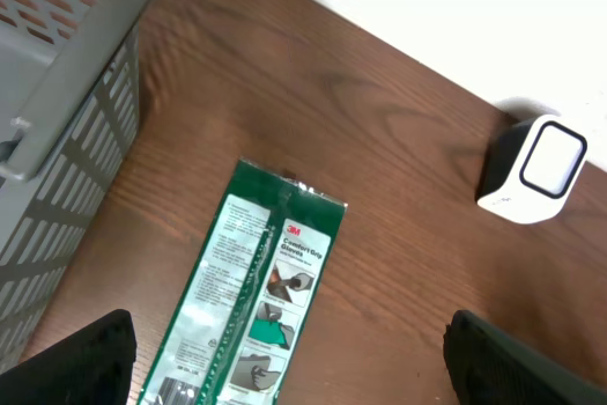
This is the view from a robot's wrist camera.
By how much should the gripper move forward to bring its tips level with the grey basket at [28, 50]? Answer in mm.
326 mm.
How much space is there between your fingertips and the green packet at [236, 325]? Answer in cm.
32.3 cm.
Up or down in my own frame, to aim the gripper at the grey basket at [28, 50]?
Up.
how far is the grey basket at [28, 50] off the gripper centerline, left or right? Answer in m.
0.260 m to the left.
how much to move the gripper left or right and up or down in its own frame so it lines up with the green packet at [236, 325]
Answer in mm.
55 mm to the left, 224 mm down.
